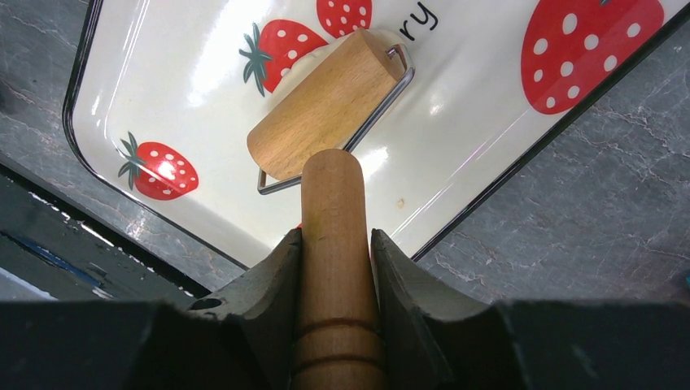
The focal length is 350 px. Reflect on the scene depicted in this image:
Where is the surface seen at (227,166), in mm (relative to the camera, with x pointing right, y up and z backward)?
(-86, 22, -262)

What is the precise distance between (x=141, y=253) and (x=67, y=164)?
96mm

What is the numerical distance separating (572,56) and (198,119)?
23.7cm

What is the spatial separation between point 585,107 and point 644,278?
0.515 ft

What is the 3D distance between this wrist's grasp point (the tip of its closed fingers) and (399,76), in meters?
0.094

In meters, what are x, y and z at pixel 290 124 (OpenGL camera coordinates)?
(-0.030, 0.040, -0.195)

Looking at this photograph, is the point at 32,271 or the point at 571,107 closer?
the point at 571,107

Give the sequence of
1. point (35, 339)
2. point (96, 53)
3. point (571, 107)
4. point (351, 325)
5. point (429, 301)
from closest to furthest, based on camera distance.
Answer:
1. point (35, 339)
2. point (429, 301)
3. point (351, 325)
4. point (571, 107)
5. point (96, 53)

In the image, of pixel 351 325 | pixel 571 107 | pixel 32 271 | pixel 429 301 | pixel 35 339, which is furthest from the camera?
pixel 32 271

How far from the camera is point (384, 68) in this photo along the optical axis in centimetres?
17.5

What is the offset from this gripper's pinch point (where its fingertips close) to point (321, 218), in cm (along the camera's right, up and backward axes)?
(-0.7, 0.9, 1.8)

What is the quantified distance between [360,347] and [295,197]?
0.176 m

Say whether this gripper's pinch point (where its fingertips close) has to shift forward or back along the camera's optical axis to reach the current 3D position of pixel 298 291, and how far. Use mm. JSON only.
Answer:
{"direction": "back", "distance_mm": 30}

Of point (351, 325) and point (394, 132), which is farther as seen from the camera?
point (394, 132)

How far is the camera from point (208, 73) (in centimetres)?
22.9

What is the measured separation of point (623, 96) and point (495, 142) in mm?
75

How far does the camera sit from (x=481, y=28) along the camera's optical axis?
195mm

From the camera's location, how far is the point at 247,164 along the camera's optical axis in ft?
0.848

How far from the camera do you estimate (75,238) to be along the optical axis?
322mm

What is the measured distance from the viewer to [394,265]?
102 mm

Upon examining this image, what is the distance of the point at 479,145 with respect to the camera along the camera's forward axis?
0.226 meters

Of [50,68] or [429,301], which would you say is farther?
[50,68]

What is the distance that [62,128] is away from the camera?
0.879ft

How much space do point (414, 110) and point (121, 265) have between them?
0.991 feet

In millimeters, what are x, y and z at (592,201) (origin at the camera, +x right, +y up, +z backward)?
(171, -4, -238)

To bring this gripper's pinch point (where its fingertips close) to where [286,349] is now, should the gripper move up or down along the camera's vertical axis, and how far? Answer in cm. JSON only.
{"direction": "down", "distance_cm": 2.6}

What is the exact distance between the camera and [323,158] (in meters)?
0.150
